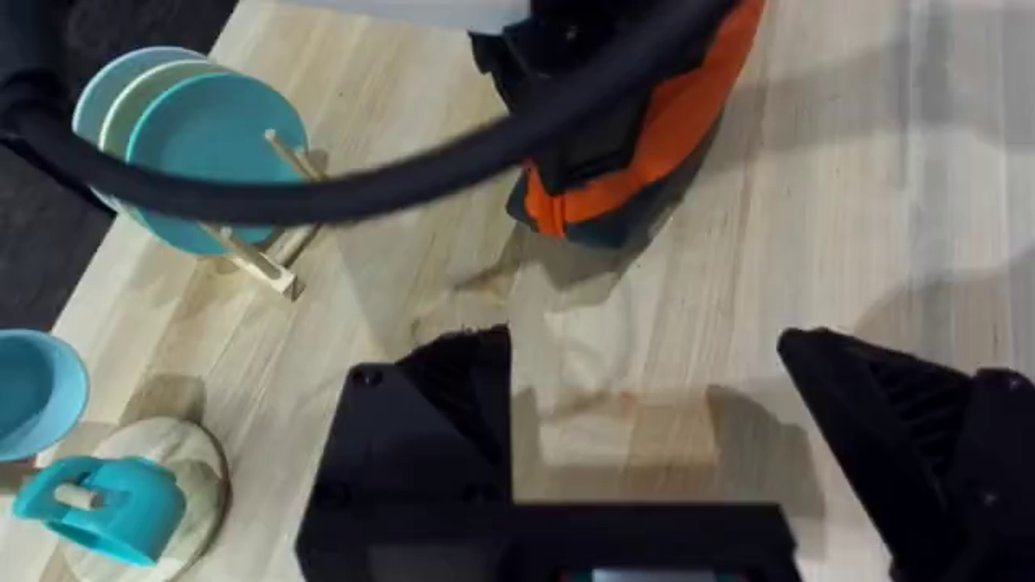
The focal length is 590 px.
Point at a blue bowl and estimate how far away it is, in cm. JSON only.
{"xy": [33, 388], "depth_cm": 27.8}
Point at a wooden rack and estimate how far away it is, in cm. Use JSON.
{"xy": [256, 262], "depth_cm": 36.7}
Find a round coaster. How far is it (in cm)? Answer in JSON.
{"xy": [199, 482], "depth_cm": 34.7}
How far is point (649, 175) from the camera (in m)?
0.33
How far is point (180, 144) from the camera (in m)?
0.34
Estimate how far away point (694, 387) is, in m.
0.34
